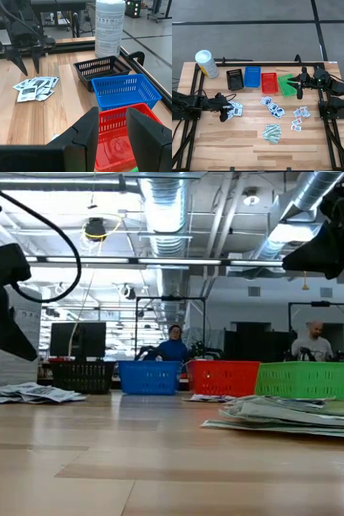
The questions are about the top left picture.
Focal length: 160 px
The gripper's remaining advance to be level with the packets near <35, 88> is 33.9 cm.
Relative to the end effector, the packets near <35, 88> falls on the left.
